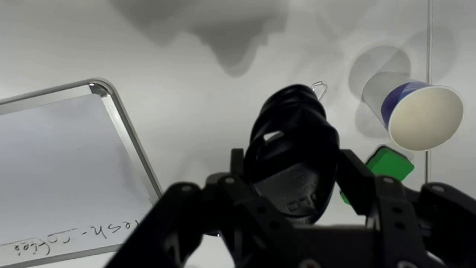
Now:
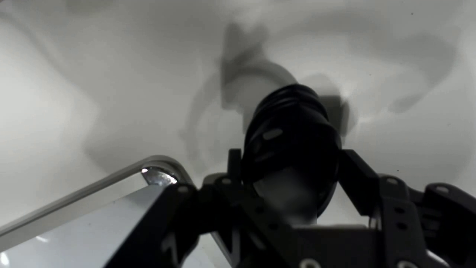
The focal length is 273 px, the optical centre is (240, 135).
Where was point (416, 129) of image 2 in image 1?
[245, 94]
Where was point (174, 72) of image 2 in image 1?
[112, 30]
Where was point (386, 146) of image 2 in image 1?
[229, 100]
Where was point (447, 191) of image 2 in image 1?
on the gripper
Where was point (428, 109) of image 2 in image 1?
[252, 84]
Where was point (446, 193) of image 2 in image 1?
on the gripper
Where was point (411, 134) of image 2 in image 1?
[242, 96]
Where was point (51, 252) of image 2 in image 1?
[19, 124]
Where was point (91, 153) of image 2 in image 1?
[54, 67]
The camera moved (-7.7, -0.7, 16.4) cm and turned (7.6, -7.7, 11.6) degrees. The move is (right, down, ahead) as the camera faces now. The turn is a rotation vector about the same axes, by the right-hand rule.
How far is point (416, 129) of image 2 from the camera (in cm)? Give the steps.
Same point in image 1: (245, 94)
Lens distortion: small
Without the rotation = (245, 94) rotated by (-7.6, 7.7, -11.6) degrees = (277, 126)
Shift in x = 277 - 416 = -139 px
Pixels from centre = 277 - 240 = 37 px
Depth = (focal length × move right - pixels from centre × move ahead) / shift = (273 × (-7.7) - 37 × 16.4) / (-139) = (-2102.1 - 606.8) / (-139) = -2708.9 / (-139) = 19.5 cm
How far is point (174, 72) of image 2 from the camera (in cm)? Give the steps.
Same point in image 1: (112, 30)
Lens distortion: small
Without the rotation = (112, 30) rotated by (-7.6, 7.7, -11.6) degrees = (145, 96)
Shift in x = 145 - 174 = -29 px
Pixels from centre = 145 - 240 = -95 px
Depth = (focal length × move right - pixels from centre × move ahead) / shift = (273 × (-7.7) - (-95) × 16.4) / (-29) = (-2102.1 - (-1558)) / (-29) = -544.1 / (-29) = 18.8 cm
